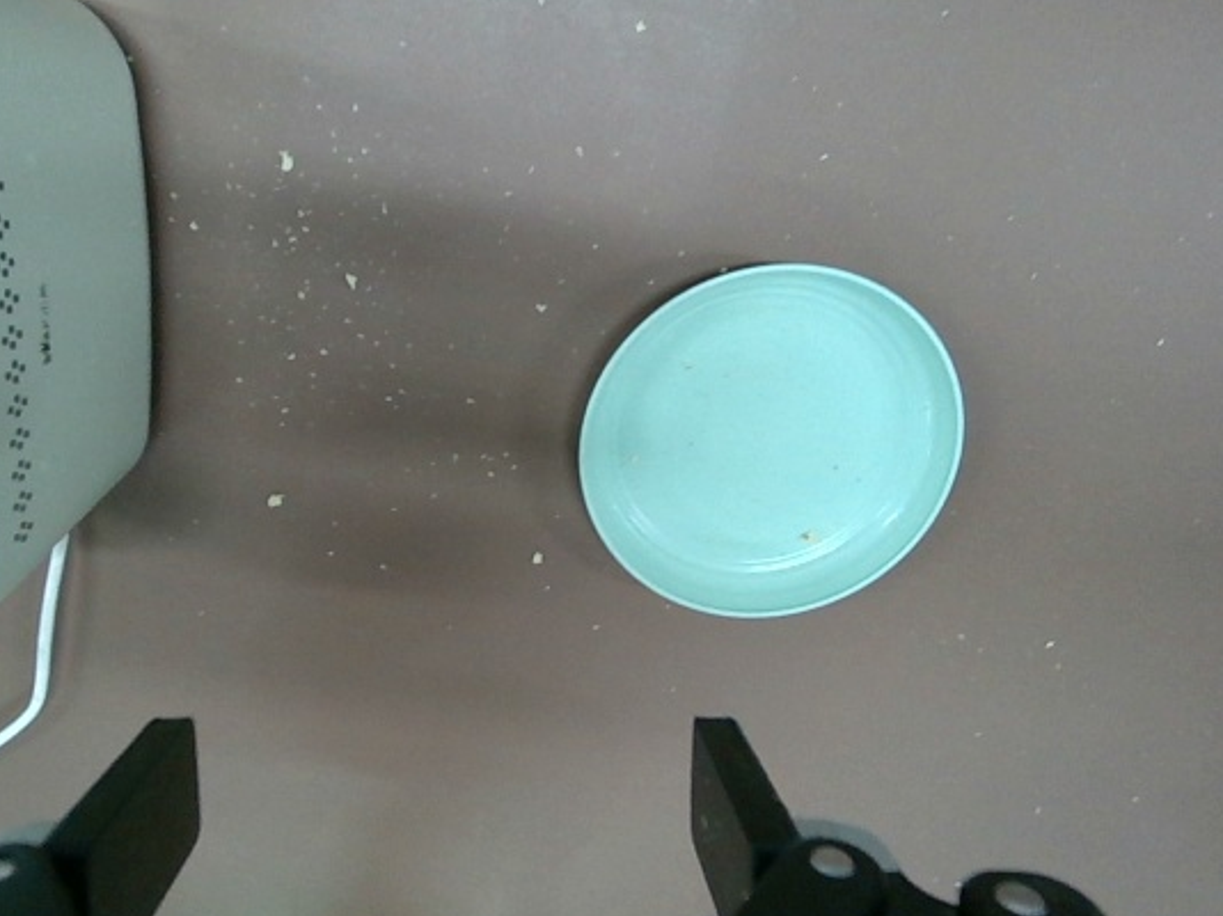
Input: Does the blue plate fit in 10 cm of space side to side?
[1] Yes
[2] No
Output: 2
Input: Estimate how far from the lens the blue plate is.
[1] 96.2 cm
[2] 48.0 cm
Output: 2
